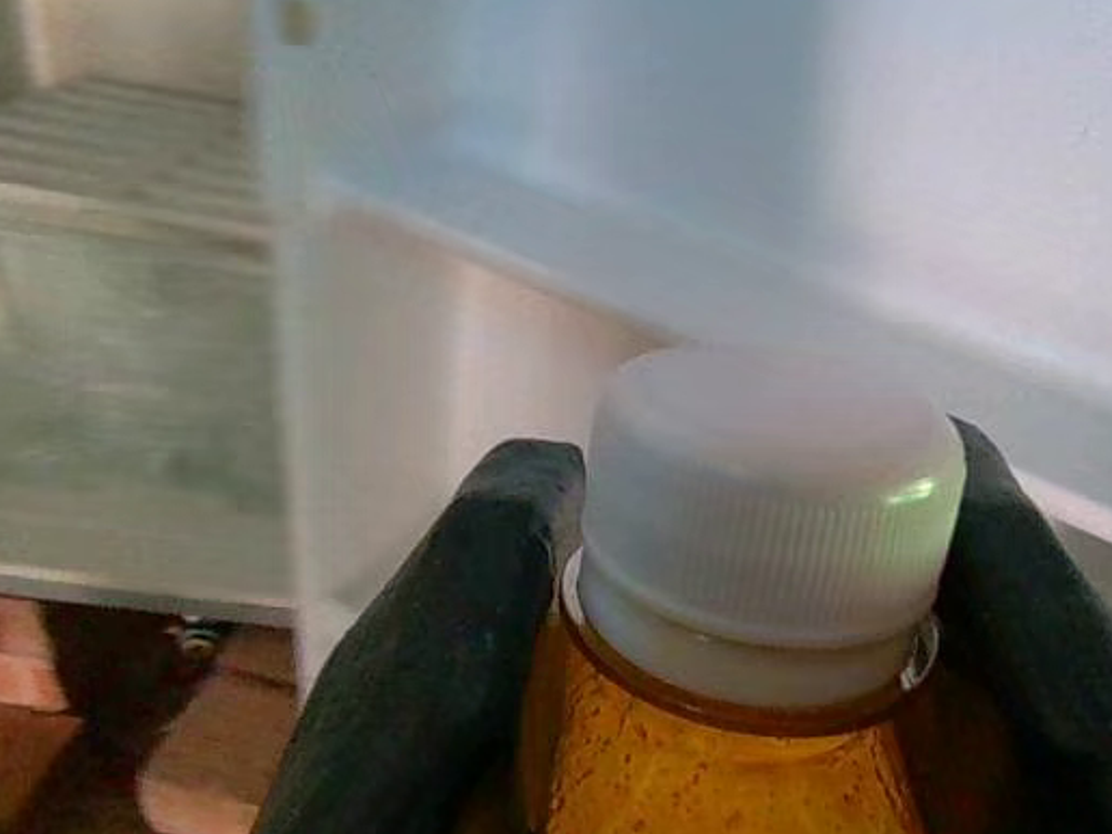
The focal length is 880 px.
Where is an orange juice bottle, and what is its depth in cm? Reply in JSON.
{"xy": [774, 500], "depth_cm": 6.0}
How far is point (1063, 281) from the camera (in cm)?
25.7
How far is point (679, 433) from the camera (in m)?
0.063
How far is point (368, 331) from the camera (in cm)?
34.0
